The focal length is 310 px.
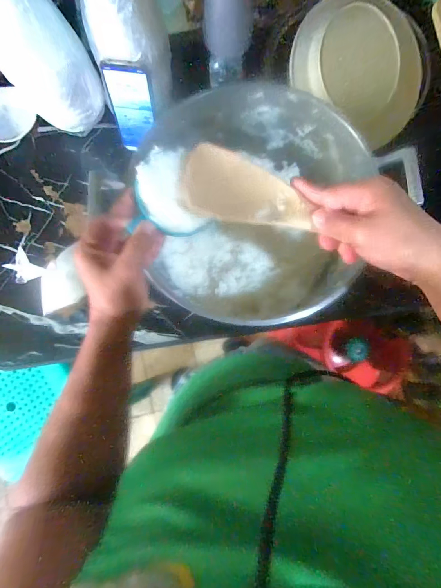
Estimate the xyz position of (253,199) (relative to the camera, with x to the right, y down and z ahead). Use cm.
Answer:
(3.0, -8.6, 27.7)

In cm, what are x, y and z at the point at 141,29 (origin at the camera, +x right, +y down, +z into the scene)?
(-11.0, -36.8, 42.4)

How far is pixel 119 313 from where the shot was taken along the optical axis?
285 millimetres

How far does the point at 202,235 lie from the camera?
508 millimetres

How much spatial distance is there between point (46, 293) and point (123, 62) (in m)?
0.386

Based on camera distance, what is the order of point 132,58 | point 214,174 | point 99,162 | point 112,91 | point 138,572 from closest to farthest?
point 138,572
point 214,174
point 132,58
point 112,91
point 99,162

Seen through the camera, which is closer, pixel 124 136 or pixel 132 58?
pixel 132 58

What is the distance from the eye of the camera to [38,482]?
0.247 m

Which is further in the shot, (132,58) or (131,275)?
(132,58)

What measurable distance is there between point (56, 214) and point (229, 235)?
349 millimetres

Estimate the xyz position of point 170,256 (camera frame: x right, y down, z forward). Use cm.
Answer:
(-8.0, -6.1, 49.5)

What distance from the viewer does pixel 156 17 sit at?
1.456 feet

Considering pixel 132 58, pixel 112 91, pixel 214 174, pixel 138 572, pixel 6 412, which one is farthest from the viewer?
pixel 6 412

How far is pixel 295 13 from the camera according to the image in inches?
20.20

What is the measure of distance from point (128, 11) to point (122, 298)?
0.397 metres

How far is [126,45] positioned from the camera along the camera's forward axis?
429mm

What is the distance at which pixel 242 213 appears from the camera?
27.7 cm

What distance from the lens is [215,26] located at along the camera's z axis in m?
0.481

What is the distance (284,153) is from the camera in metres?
0.493

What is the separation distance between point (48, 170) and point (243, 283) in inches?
18.02

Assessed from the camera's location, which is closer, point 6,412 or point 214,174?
point 214,174

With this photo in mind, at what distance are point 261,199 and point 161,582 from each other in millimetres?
270

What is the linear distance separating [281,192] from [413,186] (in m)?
0.194
